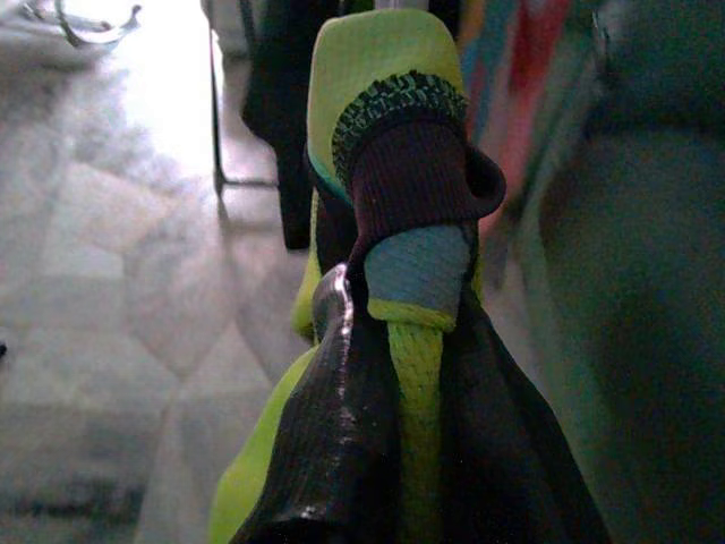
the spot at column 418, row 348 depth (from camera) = 2.5 in
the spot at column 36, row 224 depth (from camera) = 38.7 in
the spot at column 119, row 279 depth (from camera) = 35.8 in
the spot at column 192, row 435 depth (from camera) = 28.8 in
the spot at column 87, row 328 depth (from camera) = 32.9 in
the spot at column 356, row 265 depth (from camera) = 2.8 in
